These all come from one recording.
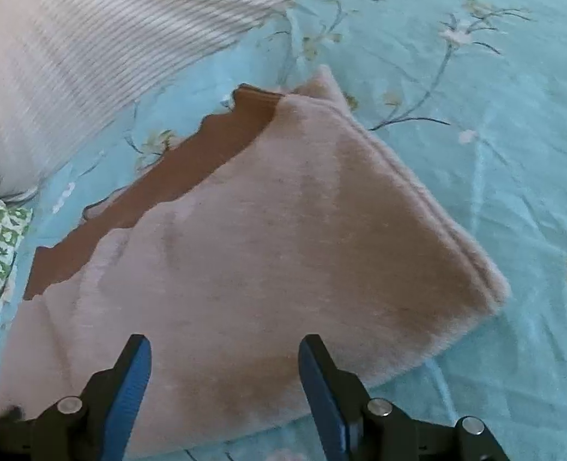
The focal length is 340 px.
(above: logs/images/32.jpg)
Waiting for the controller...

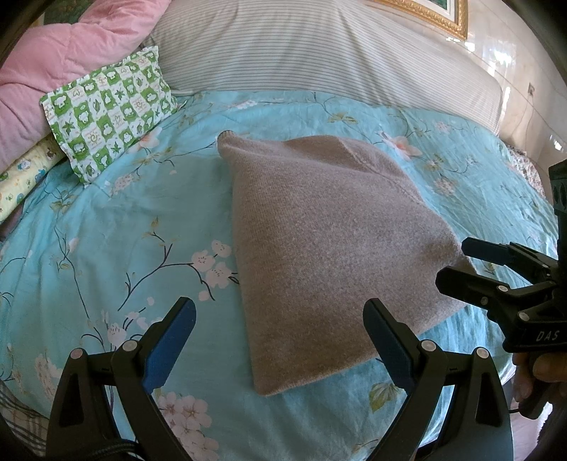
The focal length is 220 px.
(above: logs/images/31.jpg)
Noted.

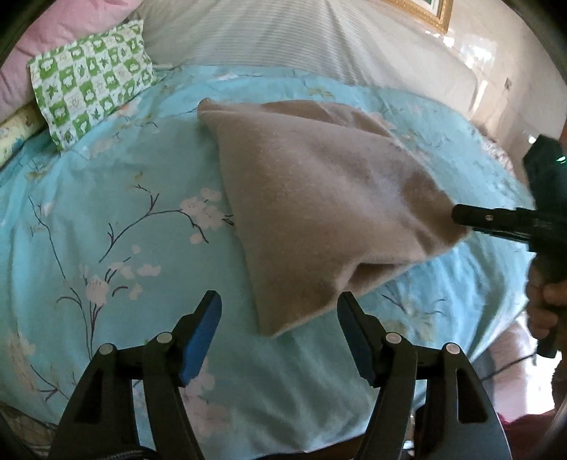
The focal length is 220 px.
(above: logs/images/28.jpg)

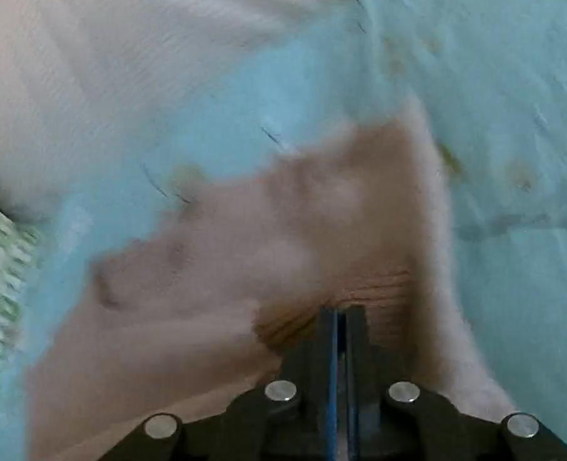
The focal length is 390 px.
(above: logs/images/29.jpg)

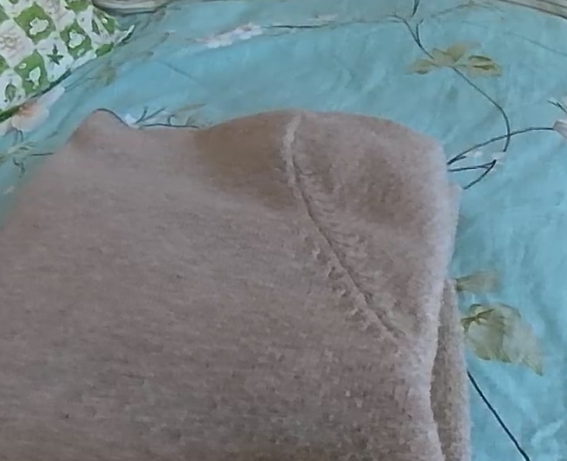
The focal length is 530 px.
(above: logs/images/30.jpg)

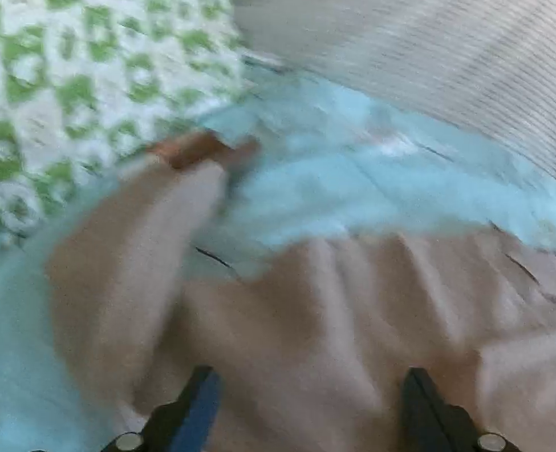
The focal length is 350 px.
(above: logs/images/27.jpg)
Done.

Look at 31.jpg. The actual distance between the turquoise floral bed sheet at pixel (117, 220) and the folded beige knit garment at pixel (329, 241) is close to 10.9 inches.
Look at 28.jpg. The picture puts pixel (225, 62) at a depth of 17.3 inches.
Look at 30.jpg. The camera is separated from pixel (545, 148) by 12.1 inches.
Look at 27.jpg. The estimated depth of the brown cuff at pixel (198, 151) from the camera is 12.6 inches.
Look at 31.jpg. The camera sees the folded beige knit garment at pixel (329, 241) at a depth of 6.4 inches.
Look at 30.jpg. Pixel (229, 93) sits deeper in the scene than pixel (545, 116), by 3.0 inches.
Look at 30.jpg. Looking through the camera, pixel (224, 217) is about 7.8 inches away.
